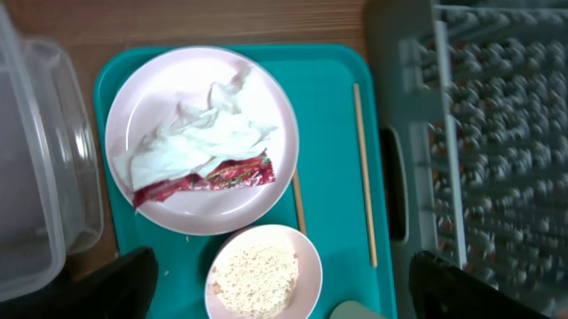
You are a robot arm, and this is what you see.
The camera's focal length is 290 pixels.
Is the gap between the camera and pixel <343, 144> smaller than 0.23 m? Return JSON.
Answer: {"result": false}
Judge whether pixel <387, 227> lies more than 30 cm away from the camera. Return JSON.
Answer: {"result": true}
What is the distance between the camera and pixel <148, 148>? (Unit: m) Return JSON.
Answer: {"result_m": 0.271}
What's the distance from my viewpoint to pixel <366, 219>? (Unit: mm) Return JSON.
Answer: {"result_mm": 377}
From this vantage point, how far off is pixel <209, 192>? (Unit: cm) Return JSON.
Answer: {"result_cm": 30.2}
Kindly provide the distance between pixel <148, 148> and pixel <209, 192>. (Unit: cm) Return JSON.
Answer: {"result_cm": 7.4}
